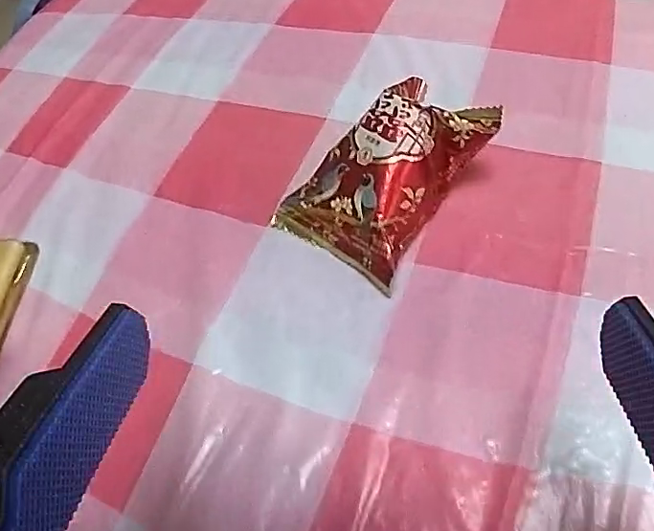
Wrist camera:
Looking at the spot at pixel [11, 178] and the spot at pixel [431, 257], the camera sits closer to the spot at pixel [431, 257].
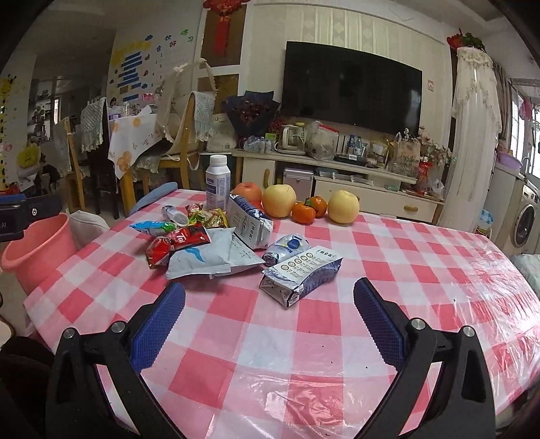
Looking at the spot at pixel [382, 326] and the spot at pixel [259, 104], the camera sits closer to the spot at pixel [382, 326].
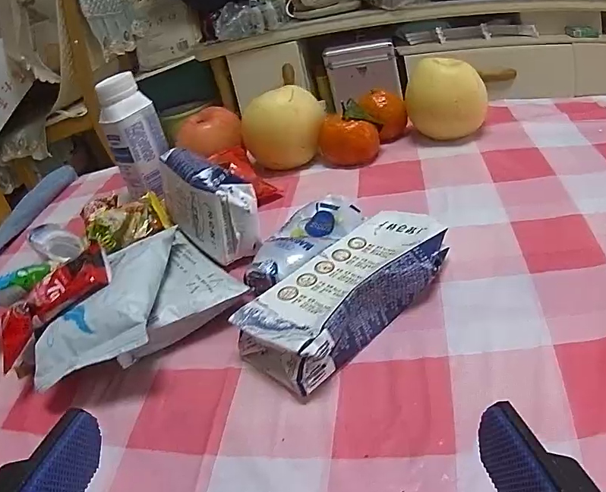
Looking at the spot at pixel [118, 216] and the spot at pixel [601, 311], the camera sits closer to the spot at pixel [601, 311].
